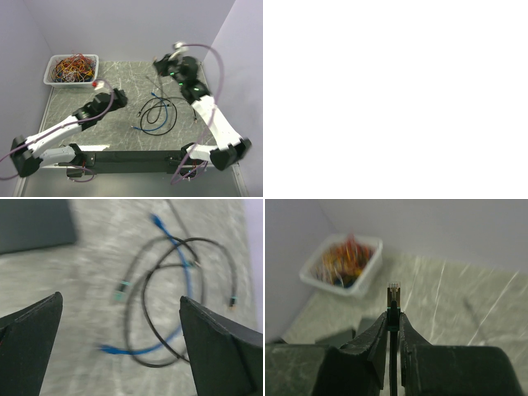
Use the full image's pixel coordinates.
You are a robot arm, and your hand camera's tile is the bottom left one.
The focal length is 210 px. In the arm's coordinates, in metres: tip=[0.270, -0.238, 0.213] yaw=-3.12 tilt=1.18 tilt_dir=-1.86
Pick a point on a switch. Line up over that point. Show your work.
Switch: at (12, 214)
Where the gripper would land: (45, 307)
Error right in the picture ≈ -0.060 m
Error up in the picture ≈ 0.118 m
Picture right, in the arm's axes = (cos(yaw), sin(yaw)) = (cos(-3.12), sin(-3.12)) = (-1.000, -0.022)
Picture up, in the arm's axes = (-sin(yaw), cos(yaw)) = (0.022, -1.000)
Move = error right × picture right + error up × picture up = -0.060 × (-1.000, -0.022) + 0.118 × (0.022, -1.000) = (0.063, -0.117) m
New position = tip + move = (0.270, -0.238) + (0.063, -0.117) = (0.333, -0.355) m
Distance to move = √(0.063² + (-0.117)²) = 0.133 m
Lined up before the move (within 0.02 m)? 0.133 ≥ 0.02, so no
